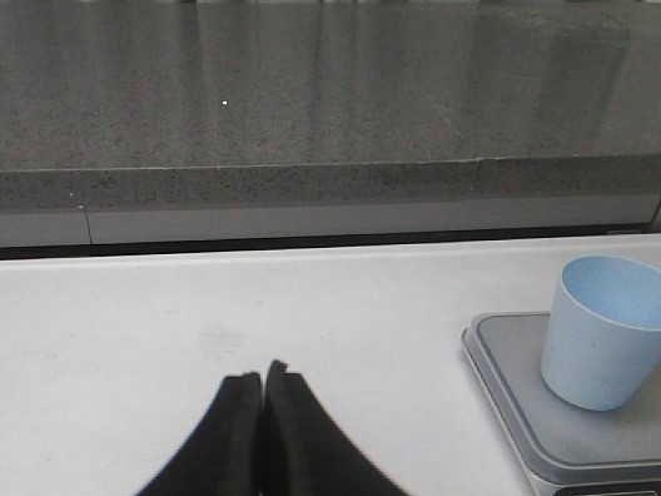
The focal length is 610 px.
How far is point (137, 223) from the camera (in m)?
0.597
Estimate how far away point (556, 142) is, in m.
0.612
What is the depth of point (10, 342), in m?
0.505
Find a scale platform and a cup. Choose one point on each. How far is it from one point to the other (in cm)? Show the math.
Scale platform: at (590, 462), depth ~ 37.8 cm
Cup: at (601, 353), depth ~ 37.5 cm
Difference across the image ~ 6.7 cm
Depth difference = 37.8 - 37.5 = 0.3 cm
Straight-line distance = sqrt(difference across the image**2 + depth difference**2) = sqrt(6.7**2 + 0.3**2) = 6.7 cm
